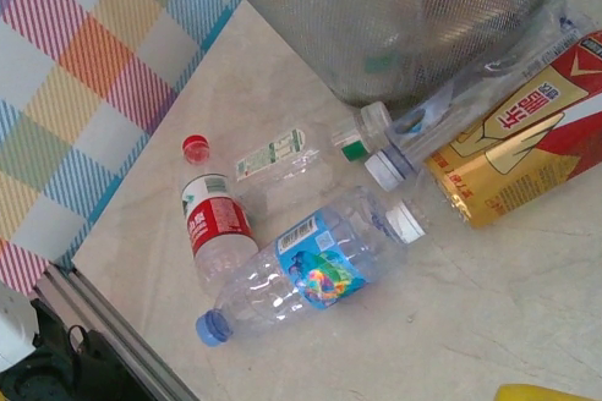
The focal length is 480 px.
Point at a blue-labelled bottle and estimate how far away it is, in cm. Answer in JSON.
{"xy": [350, 242], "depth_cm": 35.5}
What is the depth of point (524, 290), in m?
0.324
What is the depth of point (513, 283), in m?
0.330
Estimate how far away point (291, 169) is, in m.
0.451
